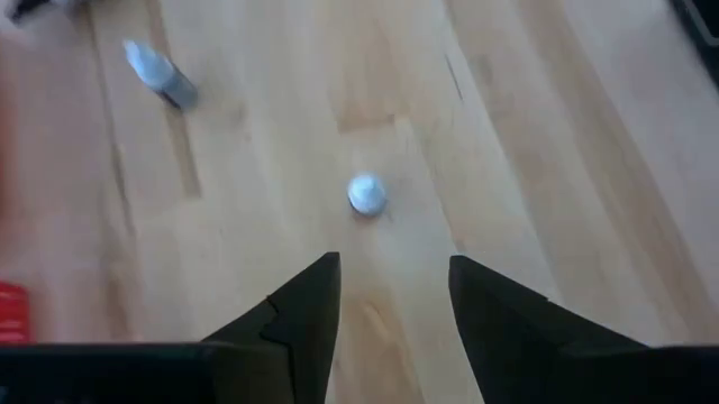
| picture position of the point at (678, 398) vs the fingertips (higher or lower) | lower |
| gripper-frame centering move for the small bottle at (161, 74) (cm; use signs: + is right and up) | [-11.8, 5.6] |
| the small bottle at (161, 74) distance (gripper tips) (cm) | 16.8 |
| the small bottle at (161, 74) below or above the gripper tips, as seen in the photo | above |
